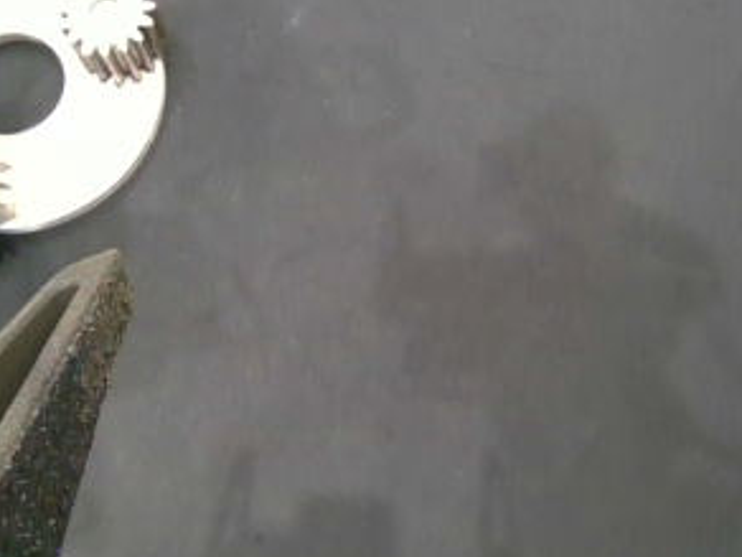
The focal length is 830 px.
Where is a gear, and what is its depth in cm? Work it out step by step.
Pixel: (115, 31)
Opposite edges: (84, 63), (152, 2)
Size in the image = √((152 − 84)² + (63 − 2)²) = 91 px
True size ≈ 4.1 cm
Depth = focal length × true size ÷ size in the image = 830 × 4.1 ÷ 91 = 37.4 cm
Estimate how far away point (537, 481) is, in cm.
35.3
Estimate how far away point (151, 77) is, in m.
0.38
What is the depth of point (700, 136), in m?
0.39
